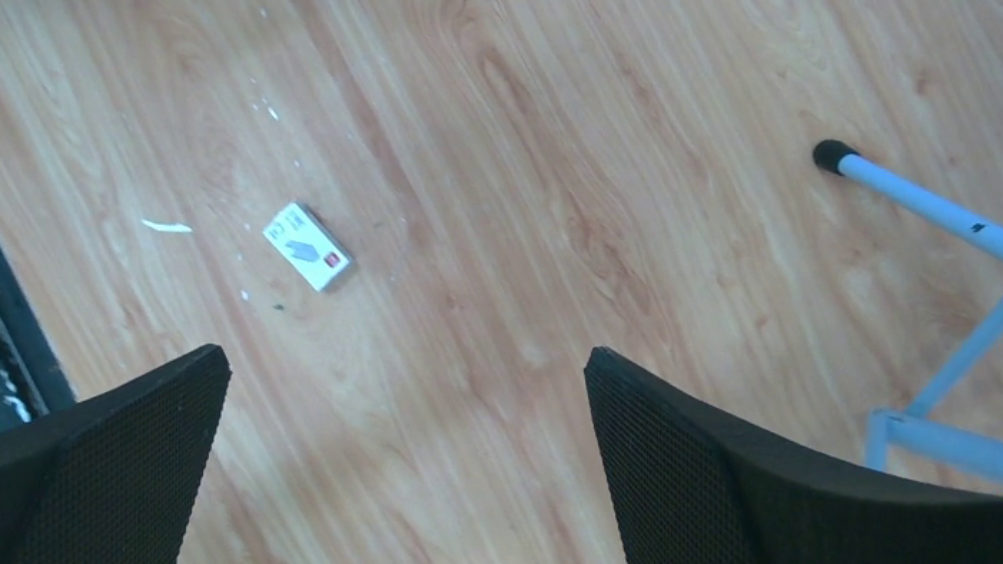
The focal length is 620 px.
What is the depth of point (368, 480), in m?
0.42
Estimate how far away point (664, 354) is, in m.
0.42
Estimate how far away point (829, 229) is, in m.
0.42
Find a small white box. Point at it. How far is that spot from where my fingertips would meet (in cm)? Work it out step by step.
Where the fingertips would meet: at (404, 361), depth ≈ 14.9 cm
Small white box: at (294, 232), depth ≈ 40.4 cm
Ahead = object depth − fingertip depth = 40.4 − 14.9 = 25.5 cm
Right of the fingertips ≈ -8.3 cm
Down from the fingertips ≈ -5.1 cm
Distance = √(ahead² + right² + down²) = √(25.5² + (-8.3)² + (-5.1)²) = 27.3 cm
